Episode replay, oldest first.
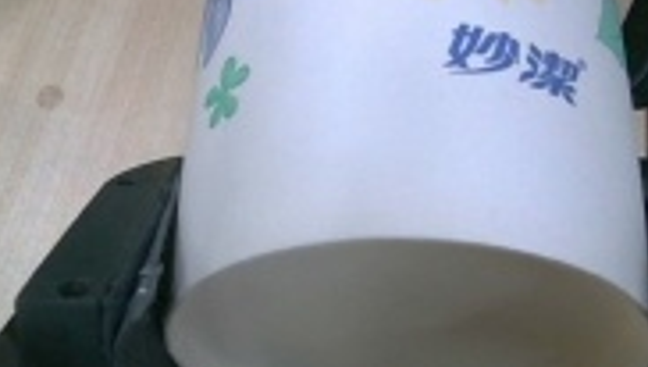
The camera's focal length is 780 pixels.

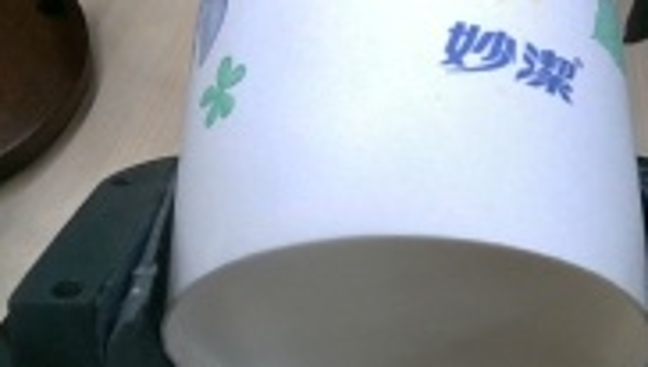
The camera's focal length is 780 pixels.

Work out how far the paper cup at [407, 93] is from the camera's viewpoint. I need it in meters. around 0.065 m
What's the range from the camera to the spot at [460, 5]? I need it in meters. around 0.069 m
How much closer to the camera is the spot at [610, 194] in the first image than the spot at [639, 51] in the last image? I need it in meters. 0.212 m
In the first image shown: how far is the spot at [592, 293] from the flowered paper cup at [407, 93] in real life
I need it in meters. around 0.023 m
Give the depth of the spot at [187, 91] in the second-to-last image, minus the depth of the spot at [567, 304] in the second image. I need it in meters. 0.124 m
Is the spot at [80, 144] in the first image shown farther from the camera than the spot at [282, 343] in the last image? yes
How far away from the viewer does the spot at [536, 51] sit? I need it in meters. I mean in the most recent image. around 0.069 m
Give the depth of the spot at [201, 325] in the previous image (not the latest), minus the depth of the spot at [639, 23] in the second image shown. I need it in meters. -0.048 m
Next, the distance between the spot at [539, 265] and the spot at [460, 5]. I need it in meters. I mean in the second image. around 0.024 m
